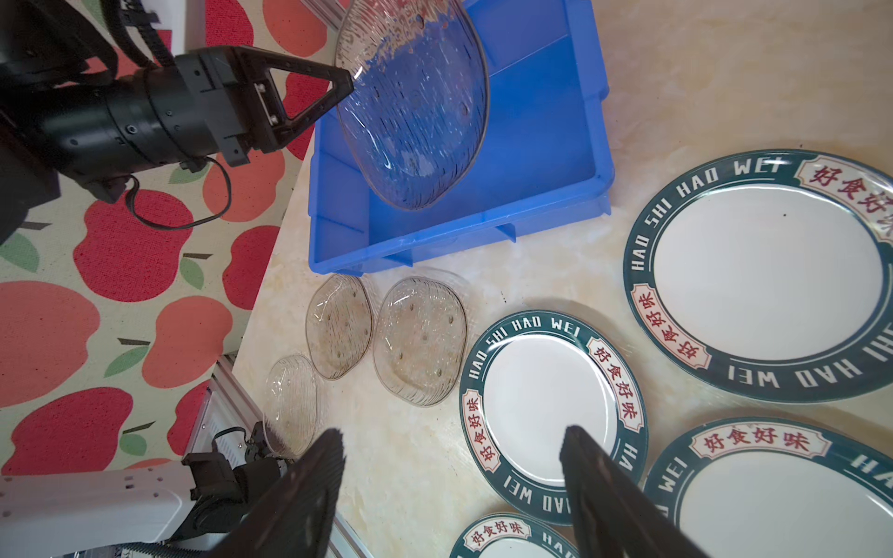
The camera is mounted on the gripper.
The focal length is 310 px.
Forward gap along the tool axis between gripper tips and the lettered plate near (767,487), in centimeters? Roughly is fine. 7 cm
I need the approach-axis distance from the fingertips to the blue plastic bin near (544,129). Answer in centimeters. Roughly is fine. 33 cm
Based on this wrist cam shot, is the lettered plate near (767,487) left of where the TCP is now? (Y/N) N
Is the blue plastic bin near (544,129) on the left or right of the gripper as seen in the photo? right
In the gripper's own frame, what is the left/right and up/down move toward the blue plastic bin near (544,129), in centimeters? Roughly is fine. right 11 cm and up 6 cm
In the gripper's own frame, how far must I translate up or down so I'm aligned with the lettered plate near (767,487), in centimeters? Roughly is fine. down 15 cm
